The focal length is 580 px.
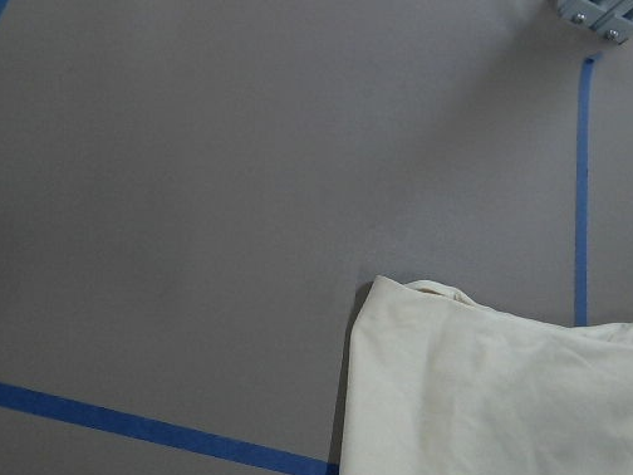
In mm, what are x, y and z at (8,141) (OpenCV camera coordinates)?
(-158, -49, 294)

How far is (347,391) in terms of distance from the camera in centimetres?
31.4

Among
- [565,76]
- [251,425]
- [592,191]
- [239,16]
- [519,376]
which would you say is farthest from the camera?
[565,76]

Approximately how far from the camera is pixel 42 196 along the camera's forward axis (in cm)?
29.1

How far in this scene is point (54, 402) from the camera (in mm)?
264

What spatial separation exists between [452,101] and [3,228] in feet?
0.96

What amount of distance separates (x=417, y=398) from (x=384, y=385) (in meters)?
0.02

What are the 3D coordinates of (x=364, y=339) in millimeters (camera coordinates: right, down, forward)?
(27, 57, 325)

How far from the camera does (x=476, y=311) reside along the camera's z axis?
34.8 cm

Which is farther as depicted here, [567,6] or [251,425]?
[567,6]

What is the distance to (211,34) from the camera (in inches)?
14.06

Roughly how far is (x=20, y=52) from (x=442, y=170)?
0.26 meters

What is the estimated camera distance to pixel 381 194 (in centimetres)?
36.4

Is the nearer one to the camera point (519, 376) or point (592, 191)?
point (519, 376)

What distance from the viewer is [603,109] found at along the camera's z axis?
46.0 cm

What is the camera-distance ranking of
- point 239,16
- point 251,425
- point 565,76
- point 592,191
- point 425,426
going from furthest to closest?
point 565,76
point 592,191
point 239,16
point 425,426
point 251,425

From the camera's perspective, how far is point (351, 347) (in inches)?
12.70

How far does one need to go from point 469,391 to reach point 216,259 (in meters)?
0.16

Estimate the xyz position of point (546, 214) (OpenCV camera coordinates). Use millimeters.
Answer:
(158, -16, 407)

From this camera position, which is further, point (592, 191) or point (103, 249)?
point (592, 191)

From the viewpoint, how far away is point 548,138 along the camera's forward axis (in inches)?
16.91

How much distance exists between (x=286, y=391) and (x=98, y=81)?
199 millimetres

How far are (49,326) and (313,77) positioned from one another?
0.708 feet
